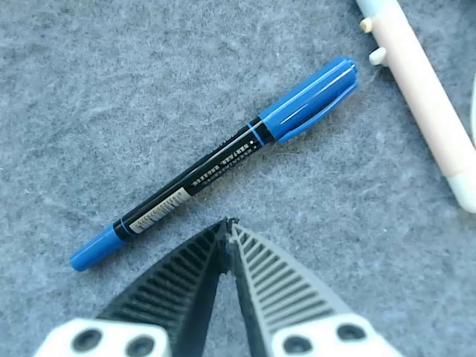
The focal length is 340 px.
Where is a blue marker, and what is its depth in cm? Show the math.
Location: (224, 159)
Edge pixels: (78, 270), (356, 68)
Size in pixels = sqrt((356 - 78)^2 + (270 - 68)^2) = 344 px
Actual size: about 13.7 cm
Distance = focal length * actual size / size in pixels = 340 * 13.7 / 344 = 13.5 cm
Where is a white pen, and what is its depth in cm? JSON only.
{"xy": [424, 89], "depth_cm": 12.6}
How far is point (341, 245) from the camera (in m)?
0.131
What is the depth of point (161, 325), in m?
0.081
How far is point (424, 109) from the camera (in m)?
0.127
